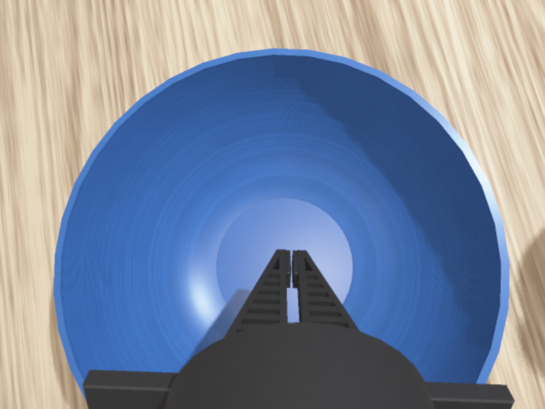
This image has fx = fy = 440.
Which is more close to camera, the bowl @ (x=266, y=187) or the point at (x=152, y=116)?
The point at (x=152, y=116)
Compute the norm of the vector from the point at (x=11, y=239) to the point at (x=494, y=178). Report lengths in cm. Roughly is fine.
28 centimetres
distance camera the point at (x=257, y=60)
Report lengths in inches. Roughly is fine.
8 inches
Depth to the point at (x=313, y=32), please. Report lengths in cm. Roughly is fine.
26 centimetres
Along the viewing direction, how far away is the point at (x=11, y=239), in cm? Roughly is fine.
26 centimetres
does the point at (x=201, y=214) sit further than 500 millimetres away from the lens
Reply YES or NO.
NO
